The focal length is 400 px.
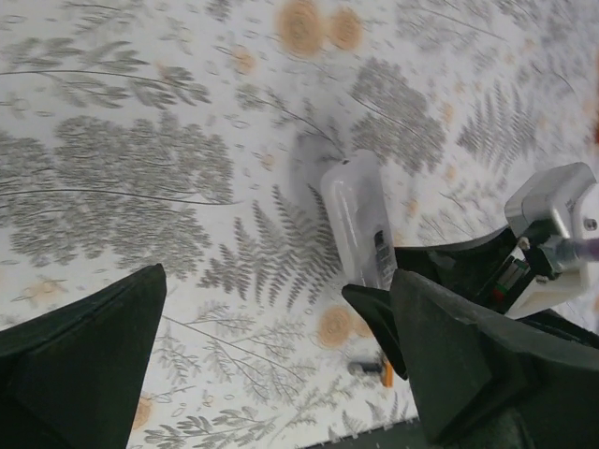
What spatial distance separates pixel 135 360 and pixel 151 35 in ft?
0.605

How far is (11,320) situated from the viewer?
0.208 metres

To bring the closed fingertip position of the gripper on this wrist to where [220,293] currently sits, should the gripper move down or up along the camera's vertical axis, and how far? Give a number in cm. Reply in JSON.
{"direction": "down", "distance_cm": 2.8}

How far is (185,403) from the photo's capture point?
279mm

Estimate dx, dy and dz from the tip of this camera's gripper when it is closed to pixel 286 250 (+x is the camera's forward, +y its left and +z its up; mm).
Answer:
(157, 2, 1)

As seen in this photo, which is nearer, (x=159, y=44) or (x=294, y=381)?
(x=159, y=44)

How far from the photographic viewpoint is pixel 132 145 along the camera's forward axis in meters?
0.229

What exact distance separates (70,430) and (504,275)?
21.2cm

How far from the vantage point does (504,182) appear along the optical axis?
46.6cm

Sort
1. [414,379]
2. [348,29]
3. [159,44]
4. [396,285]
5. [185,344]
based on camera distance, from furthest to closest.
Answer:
[348,29] → [185,344] → [159,44] → [396,285] → [414,379]

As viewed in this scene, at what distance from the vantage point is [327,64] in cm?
29.7

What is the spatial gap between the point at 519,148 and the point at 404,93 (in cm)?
20.7

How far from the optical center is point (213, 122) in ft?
0.836

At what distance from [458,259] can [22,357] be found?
26.5 cm

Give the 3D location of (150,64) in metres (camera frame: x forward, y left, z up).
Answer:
(0.227, 0.085, 0.092)

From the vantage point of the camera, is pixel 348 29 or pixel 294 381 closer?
pixel 348 29

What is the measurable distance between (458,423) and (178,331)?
0.209 meters

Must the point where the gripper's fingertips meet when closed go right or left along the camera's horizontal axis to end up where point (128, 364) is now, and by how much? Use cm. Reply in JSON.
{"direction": "left", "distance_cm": 4.2}

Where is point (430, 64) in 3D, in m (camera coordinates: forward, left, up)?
(0.361, -0.116, 0.142)

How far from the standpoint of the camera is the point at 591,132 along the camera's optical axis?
57.3cm

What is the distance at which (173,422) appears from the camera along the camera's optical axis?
0.903ft

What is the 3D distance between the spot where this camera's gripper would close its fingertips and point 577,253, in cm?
12.5

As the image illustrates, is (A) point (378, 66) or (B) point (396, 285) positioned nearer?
(B) point (396, 285)

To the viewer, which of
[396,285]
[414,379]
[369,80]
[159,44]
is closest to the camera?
[414,379]

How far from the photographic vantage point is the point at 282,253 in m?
0.303

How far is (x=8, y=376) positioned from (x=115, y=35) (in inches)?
8.03

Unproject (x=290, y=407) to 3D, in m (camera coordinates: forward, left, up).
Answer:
(0.337, 0.008, -0.154)
